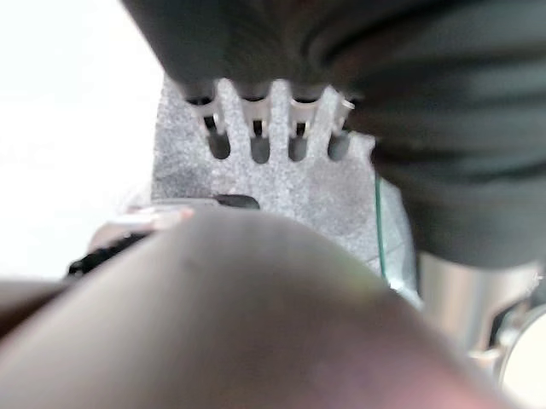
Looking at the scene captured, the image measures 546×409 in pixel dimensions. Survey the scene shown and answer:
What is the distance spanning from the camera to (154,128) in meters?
0.61

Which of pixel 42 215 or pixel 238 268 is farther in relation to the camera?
pixel 42 215

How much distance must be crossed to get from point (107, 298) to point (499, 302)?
161 mm

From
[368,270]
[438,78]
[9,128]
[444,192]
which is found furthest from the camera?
[9,128]

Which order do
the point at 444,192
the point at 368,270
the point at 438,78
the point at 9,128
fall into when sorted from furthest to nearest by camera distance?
the point at 9,128 → the point at 368,270 → the point at 444,192 → the point at 438,78

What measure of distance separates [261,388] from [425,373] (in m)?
0.06

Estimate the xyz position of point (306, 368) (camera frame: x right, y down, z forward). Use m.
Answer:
(0.009, 0.048, 0.087)

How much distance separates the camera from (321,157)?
0.70 m

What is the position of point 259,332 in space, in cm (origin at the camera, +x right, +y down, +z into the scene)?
(-0.7, 4.2, 9.9)

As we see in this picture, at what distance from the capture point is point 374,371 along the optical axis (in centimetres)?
8.8

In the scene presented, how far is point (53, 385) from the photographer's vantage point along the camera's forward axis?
0.249 ft

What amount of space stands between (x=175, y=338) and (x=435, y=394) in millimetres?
91

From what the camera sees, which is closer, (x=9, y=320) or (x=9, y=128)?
(x=9, y=320)

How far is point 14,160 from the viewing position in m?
0.57

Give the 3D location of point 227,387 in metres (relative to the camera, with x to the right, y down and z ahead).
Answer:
(-0.016, 0.050, 0.081)

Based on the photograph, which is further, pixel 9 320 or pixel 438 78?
pixel 9 320

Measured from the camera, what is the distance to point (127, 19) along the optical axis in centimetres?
56.9

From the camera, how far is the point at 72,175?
59.5 cm

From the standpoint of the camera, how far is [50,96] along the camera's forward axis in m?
0.56

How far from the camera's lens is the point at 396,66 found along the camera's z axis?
0.04 metres

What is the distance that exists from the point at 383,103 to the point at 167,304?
0.10 m

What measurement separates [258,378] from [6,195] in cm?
77.7

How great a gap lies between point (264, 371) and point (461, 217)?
79 mm
